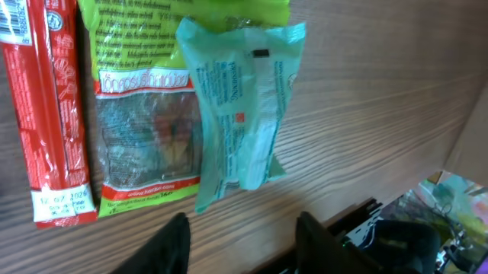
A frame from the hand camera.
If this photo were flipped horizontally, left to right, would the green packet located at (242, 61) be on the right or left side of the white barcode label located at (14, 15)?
Left
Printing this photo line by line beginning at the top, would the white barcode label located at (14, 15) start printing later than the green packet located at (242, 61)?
No
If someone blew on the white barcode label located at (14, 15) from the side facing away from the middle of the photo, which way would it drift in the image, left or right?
Right
